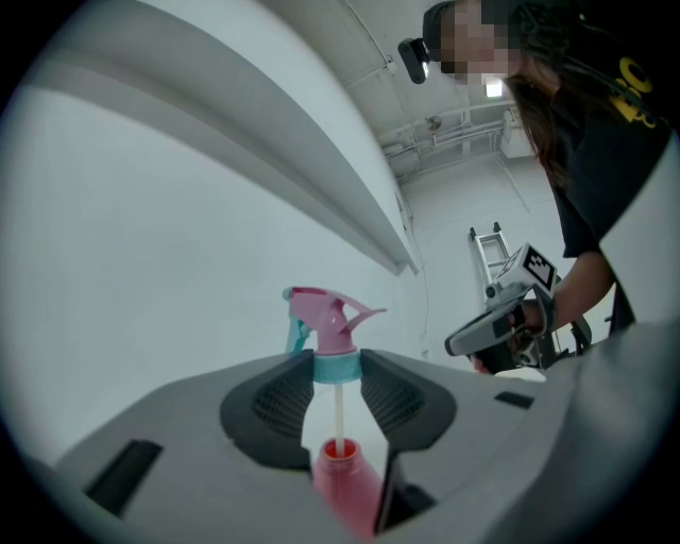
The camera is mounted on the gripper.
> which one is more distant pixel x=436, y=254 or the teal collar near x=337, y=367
pixel x=436, y=254
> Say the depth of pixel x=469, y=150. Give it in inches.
65.3 inches
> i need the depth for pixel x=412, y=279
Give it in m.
1.789 meters
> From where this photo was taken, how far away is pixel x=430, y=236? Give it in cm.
199.5 centimeters
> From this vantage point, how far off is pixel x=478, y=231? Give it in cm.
166.5 centimeters
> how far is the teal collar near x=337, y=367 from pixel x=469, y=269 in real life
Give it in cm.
225.7 centimeters
